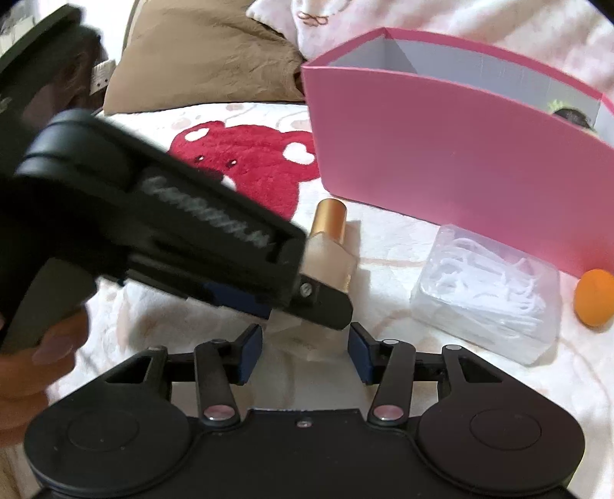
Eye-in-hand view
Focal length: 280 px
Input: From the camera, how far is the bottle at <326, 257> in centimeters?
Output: 15.1
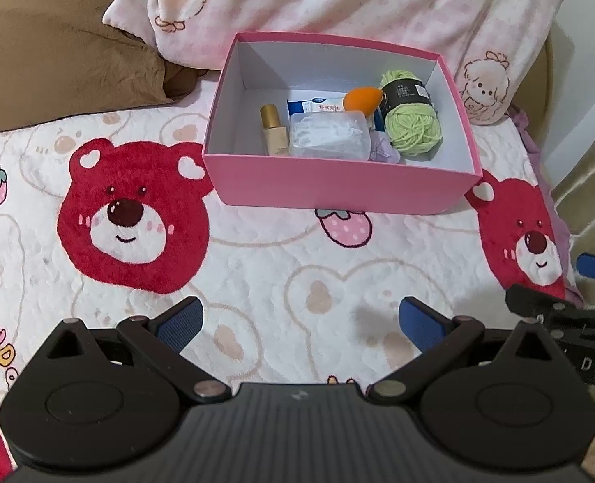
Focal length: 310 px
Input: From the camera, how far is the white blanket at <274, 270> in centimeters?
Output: 33.7
